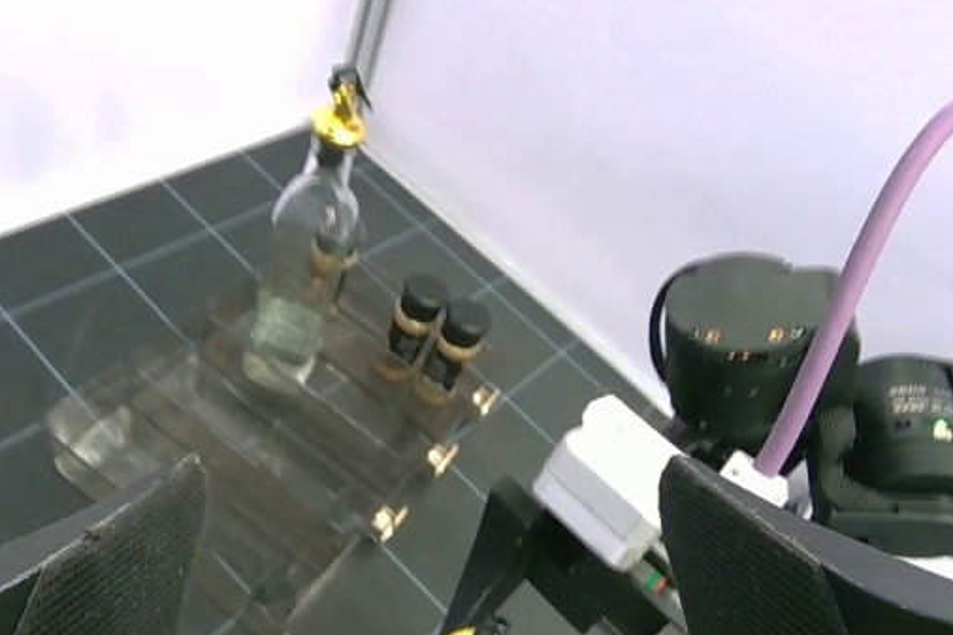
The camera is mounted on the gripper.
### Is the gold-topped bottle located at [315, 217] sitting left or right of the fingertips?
left

